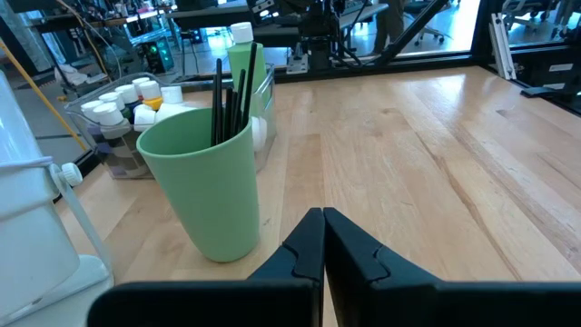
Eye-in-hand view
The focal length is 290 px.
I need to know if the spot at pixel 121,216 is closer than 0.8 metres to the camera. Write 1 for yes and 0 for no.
1
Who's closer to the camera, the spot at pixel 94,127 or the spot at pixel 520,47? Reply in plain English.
the spot at pixel 94,127
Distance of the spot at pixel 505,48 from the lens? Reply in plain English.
Roughly 0.596 metres from the viewpoint.
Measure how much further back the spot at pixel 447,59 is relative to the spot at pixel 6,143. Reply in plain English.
That's about 0.505 metres.
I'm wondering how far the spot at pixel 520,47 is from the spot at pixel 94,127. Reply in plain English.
My estimate is 0.874 metres.
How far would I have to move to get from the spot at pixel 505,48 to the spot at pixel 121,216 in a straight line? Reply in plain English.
My estimate is 0.750 metres.
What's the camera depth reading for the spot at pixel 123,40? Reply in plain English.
Roughly 4.217 metres.
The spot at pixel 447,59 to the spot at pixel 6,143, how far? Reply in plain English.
Roughly 0.776 metres.
